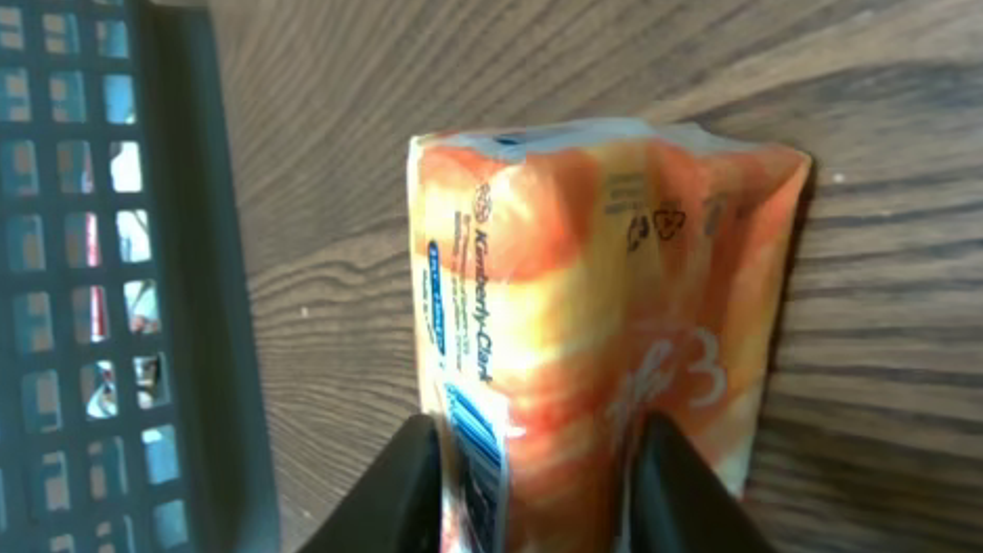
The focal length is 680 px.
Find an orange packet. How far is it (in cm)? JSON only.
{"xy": [602, 227], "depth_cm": 7.5}
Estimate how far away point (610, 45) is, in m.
0.129
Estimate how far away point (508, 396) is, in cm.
7.7
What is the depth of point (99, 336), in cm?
32.3
